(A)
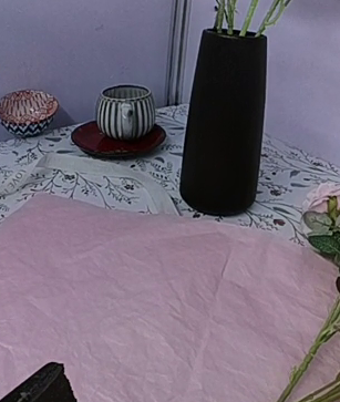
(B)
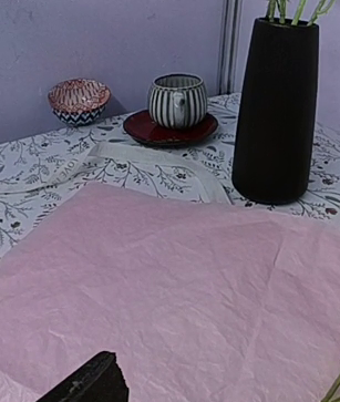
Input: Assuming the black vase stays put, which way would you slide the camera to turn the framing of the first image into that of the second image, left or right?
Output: Left.
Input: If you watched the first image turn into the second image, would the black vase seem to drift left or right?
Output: Right.
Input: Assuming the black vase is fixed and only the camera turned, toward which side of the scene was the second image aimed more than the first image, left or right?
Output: Left.
